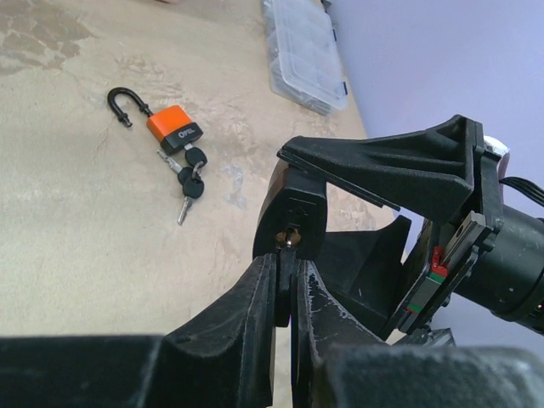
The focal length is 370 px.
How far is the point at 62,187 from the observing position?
12.74 inches

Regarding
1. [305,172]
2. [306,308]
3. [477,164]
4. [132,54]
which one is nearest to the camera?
[306,308]

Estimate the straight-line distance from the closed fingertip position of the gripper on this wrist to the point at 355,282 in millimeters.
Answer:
64

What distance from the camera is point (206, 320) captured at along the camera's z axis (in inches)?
3.37

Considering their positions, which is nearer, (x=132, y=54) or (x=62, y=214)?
(x=62, y=214)

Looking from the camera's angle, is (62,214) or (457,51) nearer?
(62,214)

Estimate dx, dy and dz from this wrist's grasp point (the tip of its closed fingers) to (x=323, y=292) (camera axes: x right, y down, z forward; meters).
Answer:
(0.009, 0.000, -0.046)

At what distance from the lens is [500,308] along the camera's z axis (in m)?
0.178

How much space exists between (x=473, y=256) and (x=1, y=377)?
16.1 cm

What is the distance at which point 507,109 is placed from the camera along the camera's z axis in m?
0.558

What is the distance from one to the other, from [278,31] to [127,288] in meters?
0.428

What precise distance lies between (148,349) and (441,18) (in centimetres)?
76.4

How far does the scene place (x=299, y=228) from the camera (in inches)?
6.14

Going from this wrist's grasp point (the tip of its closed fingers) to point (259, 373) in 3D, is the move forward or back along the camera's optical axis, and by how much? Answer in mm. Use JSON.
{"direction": "back", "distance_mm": 74}

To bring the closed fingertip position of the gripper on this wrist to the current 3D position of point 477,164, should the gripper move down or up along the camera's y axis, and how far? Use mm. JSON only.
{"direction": "up", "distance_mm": 47}

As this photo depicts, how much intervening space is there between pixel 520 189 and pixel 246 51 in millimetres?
450

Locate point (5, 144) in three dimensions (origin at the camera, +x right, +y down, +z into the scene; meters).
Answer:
(-0.210, -0.047, 0.308)

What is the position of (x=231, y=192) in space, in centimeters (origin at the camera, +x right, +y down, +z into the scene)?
(-4.6, -1.3, 43.9)

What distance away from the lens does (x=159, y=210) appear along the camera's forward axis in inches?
14.67

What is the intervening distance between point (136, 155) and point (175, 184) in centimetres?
4.8

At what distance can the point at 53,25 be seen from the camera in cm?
36.7

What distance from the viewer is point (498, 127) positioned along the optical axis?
0.569 meters

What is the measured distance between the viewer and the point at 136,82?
0.405m

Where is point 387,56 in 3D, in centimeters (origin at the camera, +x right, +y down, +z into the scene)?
(23.3, -29.8, 71.8)

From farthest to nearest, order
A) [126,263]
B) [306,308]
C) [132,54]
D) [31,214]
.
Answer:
[132,54] → [126,263] → [31,214] → [306,308]

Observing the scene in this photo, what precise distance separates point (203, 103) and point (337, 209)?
0.250m

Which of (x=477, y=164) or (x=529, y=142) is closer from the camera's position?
(x=477, y=164)
